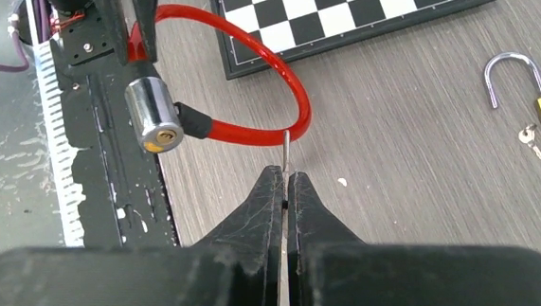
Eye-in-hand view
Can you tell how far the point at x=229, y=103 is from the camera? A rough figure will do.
49 cm
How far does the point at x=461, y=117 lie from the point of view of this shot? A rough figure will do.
43 cm
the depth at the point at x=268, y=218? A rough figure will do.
10 cm
